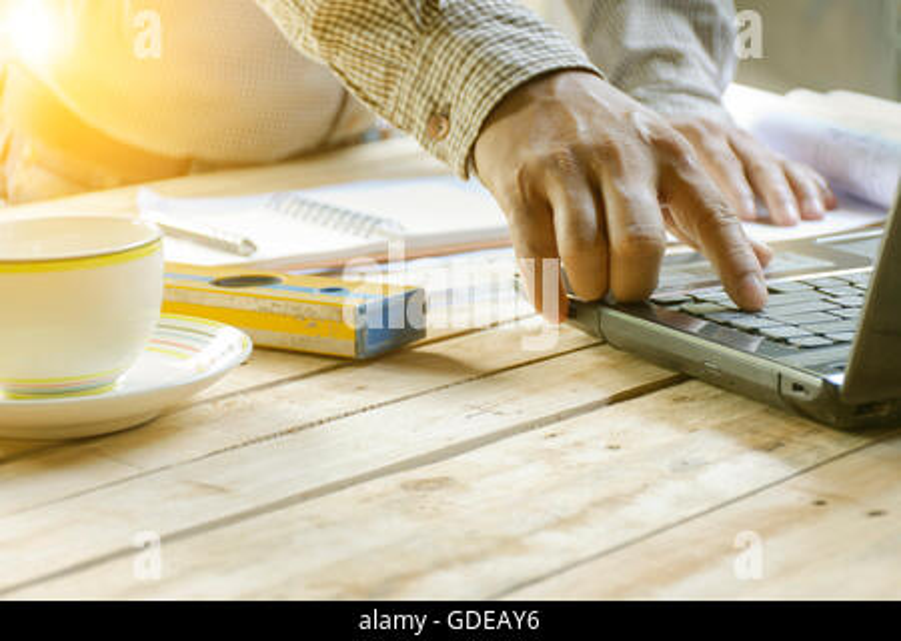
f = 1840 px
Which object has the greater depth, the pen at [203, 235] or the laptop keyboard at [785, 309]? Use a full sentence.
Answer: Between the pen at [203, 235] and the laptop keyboard at [785, 309], the more distant from the lens is the pen.
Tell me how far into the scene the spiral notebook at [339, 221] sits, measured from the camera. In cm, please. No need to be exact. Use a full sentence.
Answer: From where the picture was taken, the spiral notebook at [339, 221] is about 149 centimetres away.
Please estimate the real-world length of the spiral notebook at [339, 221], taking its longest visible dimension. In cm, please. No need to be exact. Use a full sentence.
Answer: Judging from the image, the spiral notebook at [339, 221] is about 29 centimetres long.
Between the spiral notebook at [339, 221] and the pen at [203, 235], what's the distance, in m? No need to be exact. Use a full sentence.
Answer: A string stretched from the spiral notebook at [339, 221] to the pen at [203, 235] would measure 0.12 metres.
